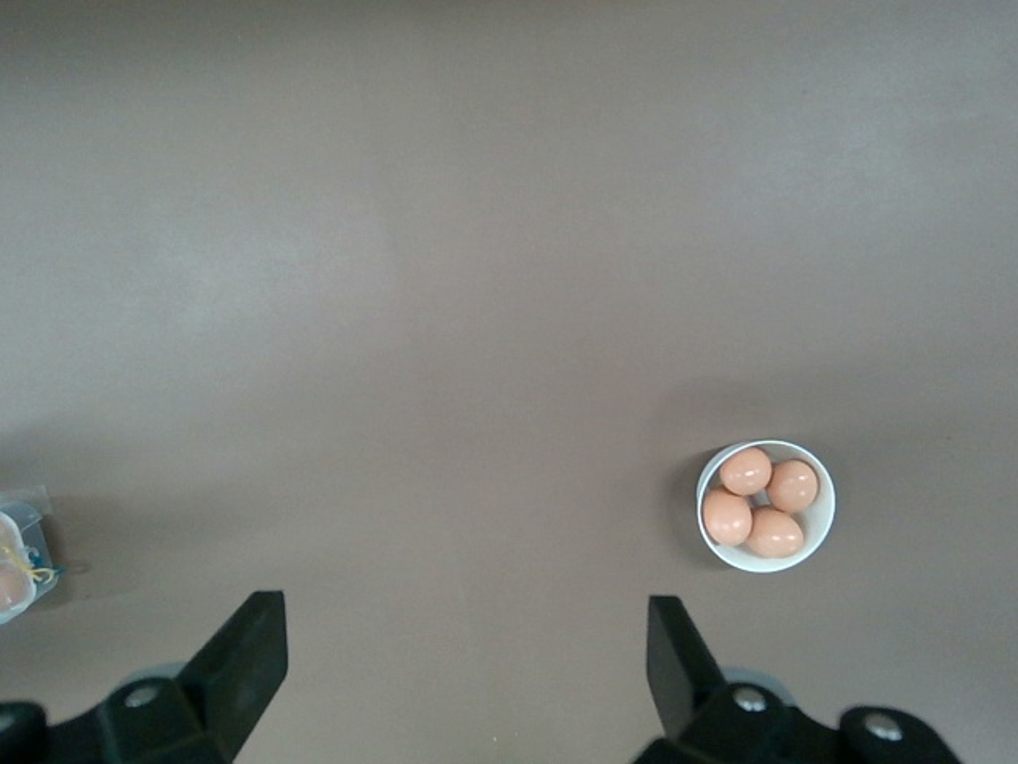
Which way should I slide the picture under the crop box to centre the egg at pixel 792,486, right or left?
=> Left.
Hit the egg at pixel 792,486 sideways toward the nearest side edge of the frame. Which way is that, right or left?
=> Right.
